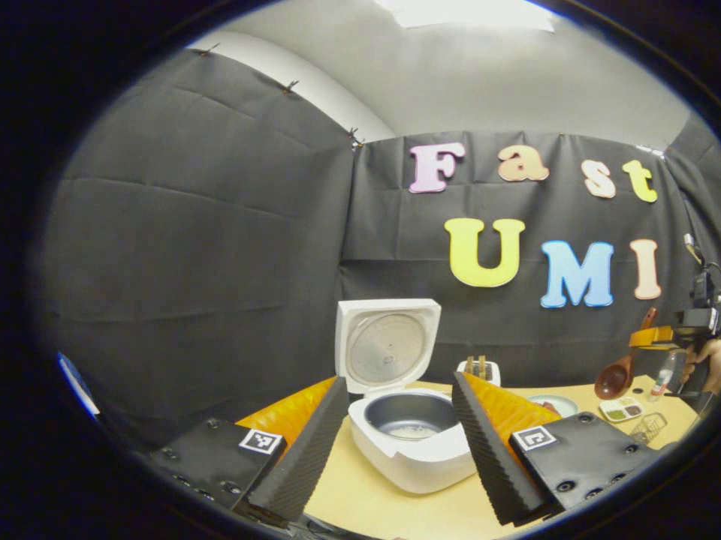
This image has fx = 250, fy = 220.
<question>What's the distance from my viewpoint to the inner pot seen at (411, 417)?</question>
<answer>22.0in</answer>
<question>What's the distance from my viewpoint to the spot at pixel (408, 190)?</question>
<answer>47.5in</answer>
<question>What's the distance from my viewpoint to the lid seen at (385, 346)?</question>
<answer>21.9in</answer>
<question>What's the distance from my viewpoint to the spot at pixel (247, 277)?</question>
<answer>33.0in</answer>
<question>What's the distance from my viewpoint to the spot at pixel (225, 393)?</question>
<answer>26.6in</answer>
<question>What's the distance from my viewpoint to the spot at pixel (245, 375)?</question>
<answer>30.4in</answer>
